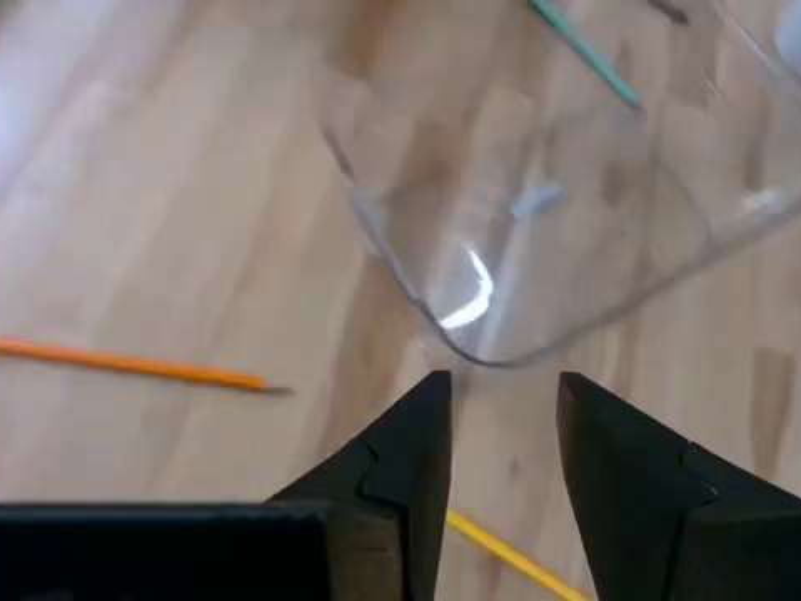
Input: If a line-scan sensor read this frame column by column starting from the left edge, which would it capture first, the yellow pencil seen at (521, 566) or the yellow-orange pencil seen at (10, 348)?
Output: the yellow-orange pencil
Input: With sorted(objs, key=lambda o: -o.x), would the yellow pencil seen at (521, 566) appear before or after a detection at the image's centre column?
Output: before
Input: If a hook dragged the yellow-orange pencil seen at (10, 348) horizontally until it lined up with the picture's centre, would it move right or left?
Output: right
Input: Panning which way, left or right, would be sensible if you want the green pen seen at (596, 60) centred in the shot?
Output: right
Input: A scan reads the image's pixels row by row starting from the top. Which does it reach first, the yellow pencil seen at (521, 566) or the yellow-orange pencil seen at (10, 348)?
Output: the yellow-orange pencil
